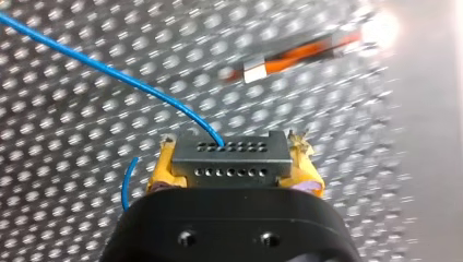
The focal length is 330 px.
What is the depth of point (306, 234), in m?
0.076
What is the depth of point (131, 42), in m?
0.262
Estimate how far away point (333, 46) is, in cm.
24.9
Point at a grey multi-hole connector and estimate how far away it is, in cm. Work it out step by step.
Location: (248, 163)
Opposite edges: (172, 162), (289, 158)
Span in pixels = √((289 − 172)² + (162 − 158)²) = 117 px
Actual span ≈ 4.5 cm
Depth = focal length × actual span ÷ span in pixels = 330 × 4.5 ÷ 117 = 12.7 cm
